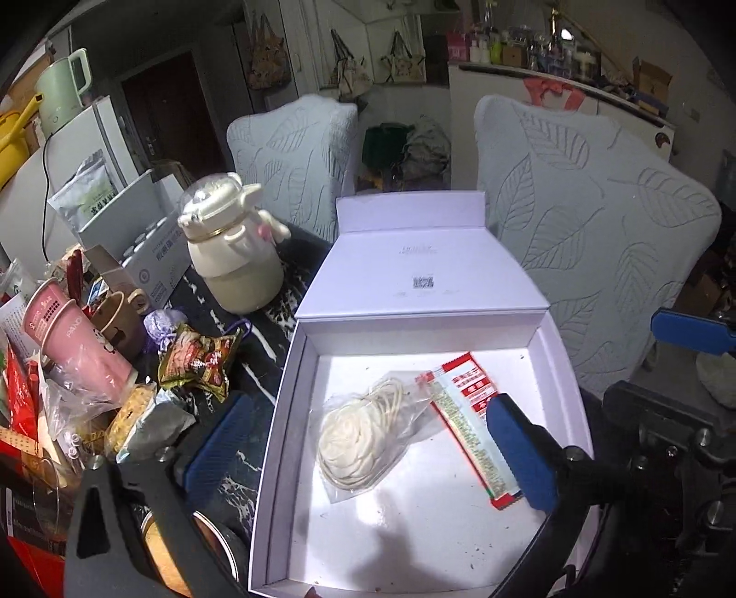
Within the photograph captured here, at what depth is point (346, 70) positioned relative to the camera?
1287mm

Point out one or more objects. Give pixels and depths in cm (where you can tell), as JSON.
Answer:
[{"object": "white box", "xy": [285, 414], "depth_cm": 19.6}, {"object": "bagged cord coil", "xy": [363, 437]}]

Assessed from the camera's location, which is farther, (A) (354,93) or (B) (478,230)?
(A) (354,93)

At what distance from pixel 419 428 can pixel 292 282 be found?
24.2 centimetres

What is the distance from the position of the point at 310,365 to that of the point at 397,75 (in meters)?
2.264

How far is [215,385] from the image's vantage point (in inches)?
9.46

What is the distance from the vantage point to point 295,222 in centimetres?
50.3

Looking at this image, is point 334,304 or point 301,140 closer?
point 334,304

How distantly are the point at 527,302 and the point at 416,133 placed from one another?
5.925ft

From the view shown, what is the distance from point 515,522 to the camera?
0.145m

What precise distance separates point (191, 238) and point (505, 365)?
333 mm

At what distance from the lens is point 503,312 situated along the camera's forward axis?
0.702ft

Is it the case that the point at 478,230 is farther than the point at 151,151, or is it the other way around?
the point at 151,151

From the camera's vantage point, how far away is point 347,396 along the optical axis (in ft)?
0.783

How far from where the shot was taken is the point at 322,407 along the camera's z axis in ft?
0.774

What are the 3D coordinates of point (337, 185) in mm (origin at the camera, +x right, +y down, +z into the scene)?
(-41, -176, 367)

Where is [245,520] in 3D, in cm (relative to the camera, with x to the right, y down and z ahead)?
(-10.2, 17.6, 17.3)

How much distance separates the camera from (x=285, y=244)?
0.425 metres
